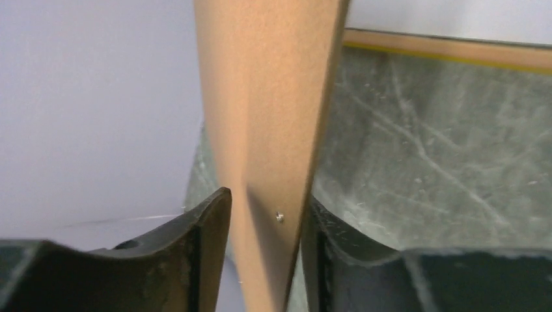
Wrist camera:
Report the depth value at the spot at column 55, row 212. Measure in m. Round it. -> 0.55
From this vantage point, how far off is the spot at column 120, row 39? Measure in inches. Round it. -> 20
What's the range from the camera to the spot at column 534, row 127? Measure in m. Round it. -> 0.27
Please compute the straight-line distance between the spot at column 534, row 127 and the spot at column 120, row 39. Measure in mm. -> 611
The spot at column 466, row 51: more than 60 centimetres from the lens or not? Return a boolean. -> false
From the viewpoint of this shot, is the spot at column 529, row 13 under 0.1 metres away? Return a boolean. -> false
